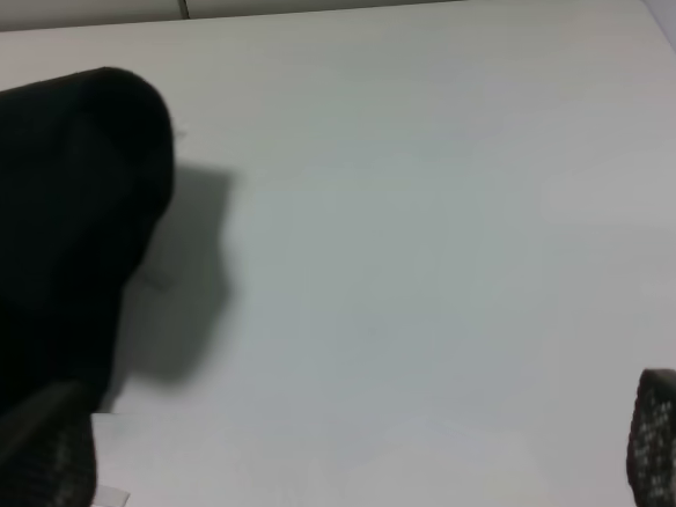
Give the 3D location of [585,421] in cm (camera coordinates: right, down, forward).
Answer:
(13.8, 9.4, 39.7)

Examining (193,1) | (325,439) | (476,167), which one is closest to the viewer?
(325,439)

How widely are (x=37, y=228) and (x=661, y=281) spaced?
381mm

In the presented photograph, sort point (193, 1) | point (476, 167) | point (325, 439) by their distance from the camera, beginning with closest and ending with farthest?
1. point (325, 439)
2. point (476, 167)
3. point (193, 1)

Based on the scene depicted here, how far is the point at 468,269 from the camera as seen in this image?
47.0 centimetres

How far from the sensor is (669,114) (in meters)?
0.564

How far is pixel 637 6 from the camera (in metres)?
0.664

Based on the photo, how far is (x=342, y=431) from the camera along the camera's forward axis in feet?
1.311

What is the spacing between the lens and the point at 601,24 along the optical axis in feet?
2.123

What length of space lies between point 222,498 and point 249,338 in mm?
100

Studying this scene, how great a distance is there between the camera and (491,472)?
38.0 cm

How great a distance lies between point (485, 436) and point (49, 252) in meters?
0.264

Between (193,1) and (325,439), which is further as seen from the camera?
(193,1)

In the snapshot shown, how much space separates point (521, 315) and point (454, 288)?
0.148 feet

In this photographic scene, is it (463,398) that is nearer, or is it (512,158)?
(463,398)

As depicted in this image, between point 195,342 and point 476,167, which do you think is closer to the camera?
point 195,342

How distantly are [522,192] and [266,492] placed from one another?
27.8cm

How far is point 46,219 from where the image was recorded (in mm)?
401

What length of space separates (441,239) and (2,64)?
0.439 metres

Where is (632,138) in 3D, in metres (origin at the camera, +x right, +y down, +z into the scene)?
(0.227, -0.089, 0.547)

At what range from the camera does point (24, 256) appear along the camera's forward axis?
39.3cm

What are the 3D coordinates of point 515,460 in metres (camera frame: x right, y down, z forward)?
(0.096, 0.112, 0.384)

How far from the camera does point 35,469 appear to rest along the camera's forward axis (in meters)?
0.093
